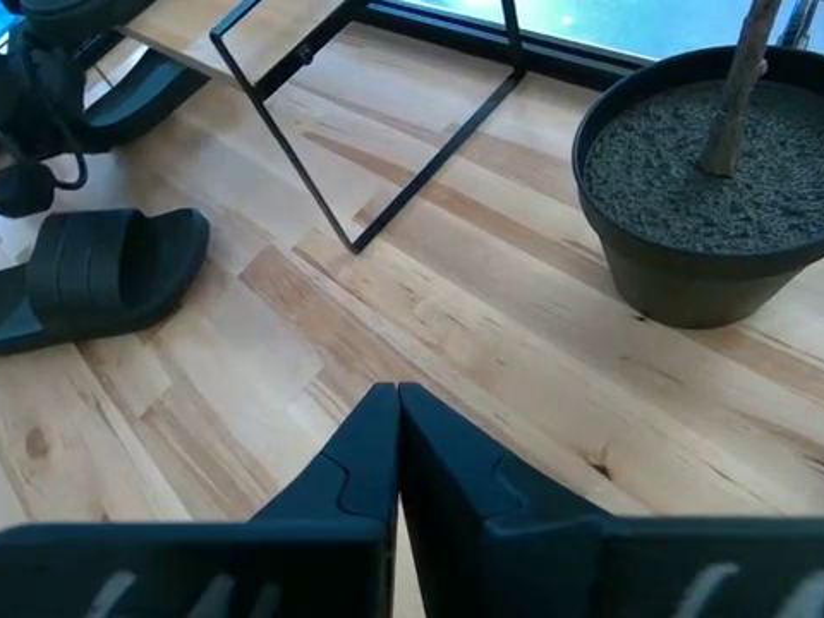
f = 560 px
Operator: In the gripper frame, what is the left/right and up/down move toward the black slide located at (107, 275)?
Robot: left 19.6 centimetres, down 6.6 centimetres
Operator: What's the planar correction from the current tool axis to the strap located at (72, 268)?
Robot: left 22.4 centimetres, down 6.2 centimetres
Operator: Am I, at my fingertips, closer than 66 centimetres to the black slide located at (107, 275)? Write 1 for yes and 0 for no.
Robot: 1
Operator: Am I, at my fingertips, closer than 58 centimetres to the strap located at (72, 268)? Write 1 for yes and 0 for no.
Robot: 1
